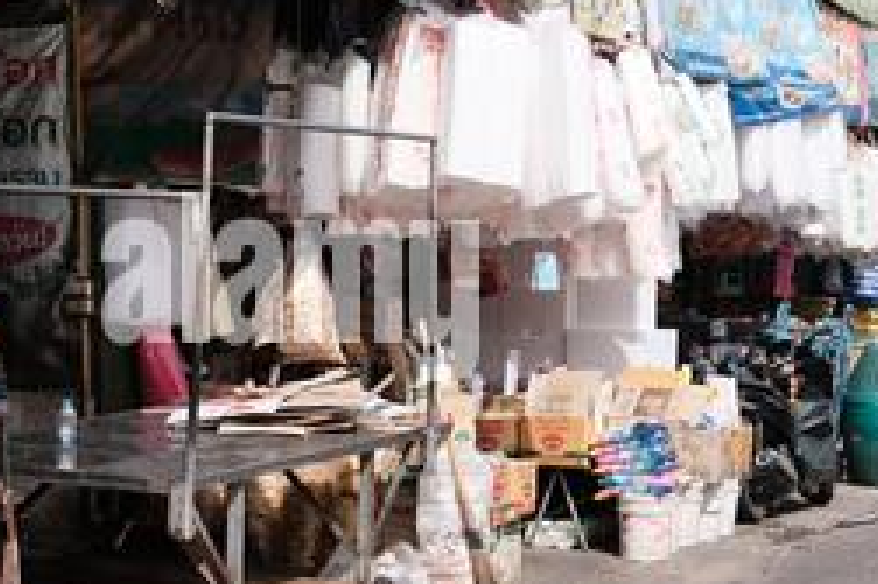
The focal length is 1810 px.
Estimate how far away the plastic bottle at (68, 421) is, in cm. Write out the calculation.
Edges: (67, 395), (67, 448)
Actual span: about 24.9 cm
Span in the image = 448 - 395 = 53 px
Distance = focal length * actual span / span in the image = 1810 * 24.9 / 53 = 850.4 cm
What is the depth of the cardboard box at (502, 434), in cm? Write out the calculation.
Edges: (476, 434), (522, 434)
Actual span: about 30.8 cm
Span in the image = 522 - 476 = 46 px
Distance = focal length * actual span / span in the image = 1810 * 30.8 / 46 = 1211.9 cm
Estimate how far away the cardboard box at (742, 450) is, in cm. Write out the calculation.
Edges: (742, 424), (742, 477)
Actual span: about 38.6 cm
Span in the image = 477 - 424 = 53 px
Distance = focal length * actual span / span in the image = 1810 * 38.6 / 53 = 1318.2 cm
